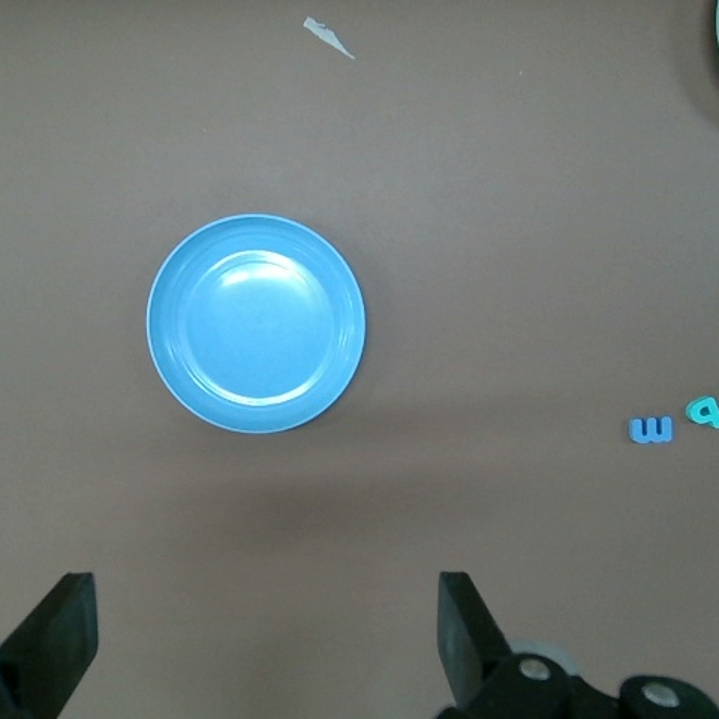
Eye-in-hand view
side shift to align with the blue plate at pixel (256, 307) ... left by 0.04 meters
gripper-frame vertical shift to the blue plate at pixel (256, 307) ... up by 0.08 meters
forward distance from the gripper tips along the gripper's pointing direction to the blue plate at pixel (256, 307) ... 0.38 meters
